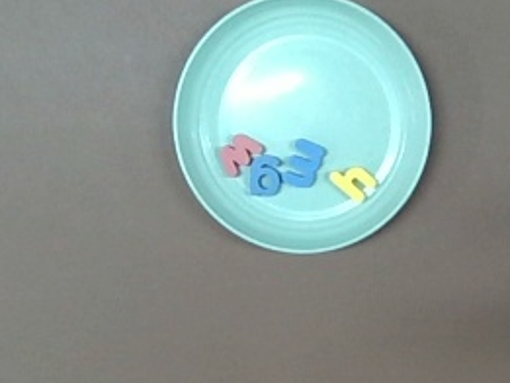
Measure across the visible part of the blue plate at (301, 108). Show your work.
Real size ≈ 19.8 cm
Edges: (174, 123), (430, 123)
Size in pixels = 430 - 174 = 256 px
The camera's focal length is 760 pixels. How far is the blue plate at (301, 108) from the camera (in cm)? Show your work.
Distance from the camera = focal length * real size / size in pixels = 760 * 19.8 / 256 = 58.8 cm
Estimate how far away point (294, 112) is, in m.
0.60
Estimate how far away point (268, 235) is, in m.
0.61
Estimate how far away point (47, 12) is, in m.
0.60
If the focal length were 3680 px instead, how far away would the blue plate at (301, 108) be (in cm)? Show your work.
Distance from the camera = focal length * real size / size in pixels = 3680 * 19.8 / 256 = 284.6 cm
